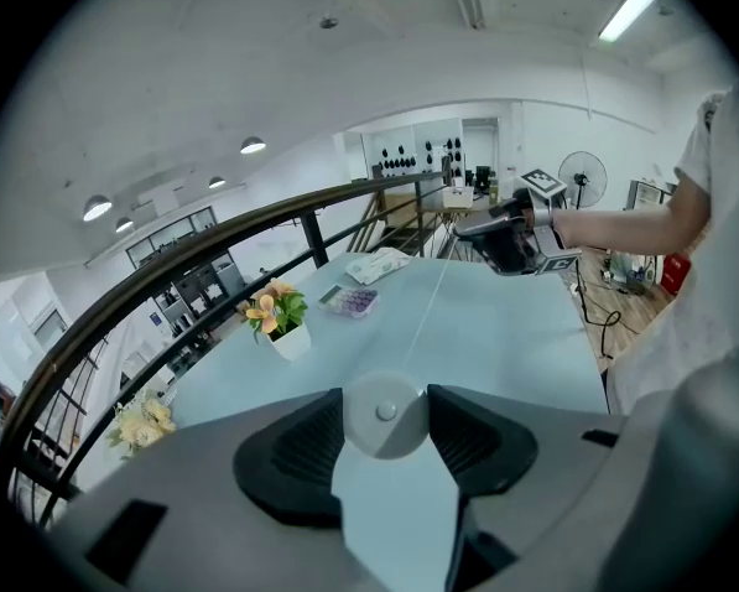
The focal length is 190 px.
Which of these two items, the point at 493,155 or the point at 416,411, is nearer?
the point at 416,411

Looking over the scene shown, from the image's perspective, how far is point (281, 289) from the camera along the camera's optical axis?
314 millimetres

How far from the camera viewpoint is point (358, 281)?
54.8 cm

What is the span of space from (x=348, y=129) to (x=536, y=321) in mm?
4590

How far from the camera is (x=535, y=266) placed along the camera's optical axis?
0.218 metres

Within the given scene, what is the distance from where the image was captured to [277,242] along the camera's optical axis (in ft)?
16.401

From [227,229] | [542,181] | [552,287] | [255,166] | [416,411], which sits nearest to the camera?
[416,411]

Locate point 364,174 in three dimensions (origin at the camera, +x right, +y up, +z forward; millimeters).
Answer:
(-159, 3096, 4247)

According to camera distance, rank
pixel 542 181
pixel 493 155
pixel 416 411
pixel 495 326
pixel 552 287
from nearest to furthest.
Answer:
1. pixel 416 411
2. pixel 542 181
3. pixel 495 326
4. pixel 552 287
5. pixel 493 155

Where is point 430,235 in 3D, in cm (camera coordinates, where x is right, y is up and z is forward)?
(81.1, 81.2, 236.7)

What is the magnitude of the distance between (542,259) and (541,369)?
175 mm

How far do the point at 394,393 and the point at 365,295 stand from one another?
0.355 metres

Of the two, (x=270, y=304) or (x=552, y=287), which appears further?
(x=552, y=287)

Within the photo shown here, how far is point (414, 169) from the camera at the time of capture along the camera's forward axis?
12.887 ft

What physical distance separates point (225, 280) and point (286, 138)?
4751mm

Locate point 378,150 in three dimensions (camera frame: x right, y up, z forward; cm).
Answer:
(16.9, 363.6, 396.2)

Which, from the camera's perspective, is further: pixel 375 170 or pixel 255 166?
pixel 255 166

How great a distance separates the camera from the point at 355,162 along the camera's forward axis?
4052 mm

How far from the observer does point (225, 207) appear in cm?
456.4

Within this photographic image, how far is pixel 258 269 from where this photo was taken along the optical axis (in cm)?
535.7

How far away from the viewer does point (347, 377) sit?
297 millimetres

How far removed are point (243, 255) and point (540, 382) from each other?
696.1cm

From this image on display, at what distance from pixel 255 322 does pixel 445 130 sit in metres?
5.024
